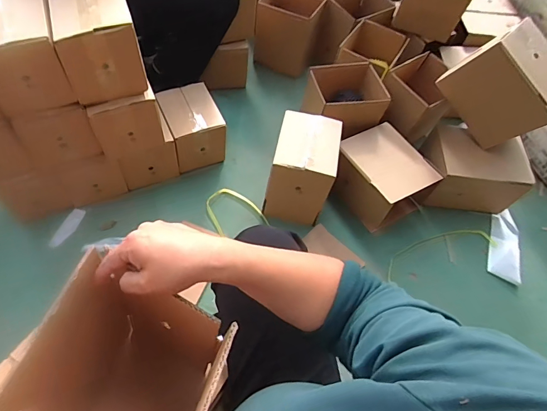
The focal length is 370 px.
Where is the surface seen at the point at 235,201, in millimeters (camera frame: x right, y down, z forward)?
(-120, -13, 1123)

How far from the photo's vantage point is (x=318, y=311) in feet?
1.278

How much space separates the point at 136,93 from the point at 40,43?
8.41 inches

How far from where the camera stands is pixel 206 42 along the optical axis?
121.2 centimetres

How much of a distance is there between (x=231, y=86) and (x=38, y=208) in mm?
834

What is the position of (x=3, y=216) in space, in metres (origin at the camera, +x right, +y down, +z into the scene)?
(-0.772, 0.032, 0.992)

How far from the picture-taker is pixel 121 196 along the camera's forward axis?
42.91 inches

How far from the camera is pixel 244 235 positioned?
63.4 centimetres

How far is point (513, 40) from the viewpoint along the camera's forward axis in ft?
3.542

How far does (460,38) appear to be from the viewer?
1.524m

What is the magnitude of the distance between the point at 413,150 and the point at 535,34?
17.26 inches

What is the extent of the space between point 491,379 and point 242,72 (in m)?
1.342

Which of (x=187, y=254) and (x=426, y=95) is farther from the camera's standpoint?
(x=426, y=95)

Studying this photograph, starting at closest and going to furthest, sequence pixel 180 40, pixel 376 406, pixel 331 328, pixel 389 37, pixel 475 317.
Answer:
1. pixel 376 406
2. pixel 331 328
3. pixel 475 317
4. pixel 180 40
5. pixel 389 37

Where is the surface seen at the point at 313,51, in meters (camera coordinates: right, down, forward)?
(0.152, -0.614, 1.518)

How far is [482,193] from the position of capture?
3.665ft

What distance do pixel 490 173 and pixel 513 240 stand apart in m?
0.208

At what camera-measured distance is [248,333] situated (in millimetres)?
582

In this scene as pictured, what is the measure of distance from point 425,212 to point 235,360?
0.837 m

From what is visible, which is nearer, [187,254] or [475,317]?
[187,254]

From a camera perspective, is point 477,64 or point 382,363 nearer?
point 382,363

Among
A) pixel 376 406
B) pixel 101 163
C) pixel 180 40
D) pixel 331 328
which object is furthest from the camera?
pixel 180 40

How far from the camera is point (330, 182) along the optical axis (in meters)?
0.970
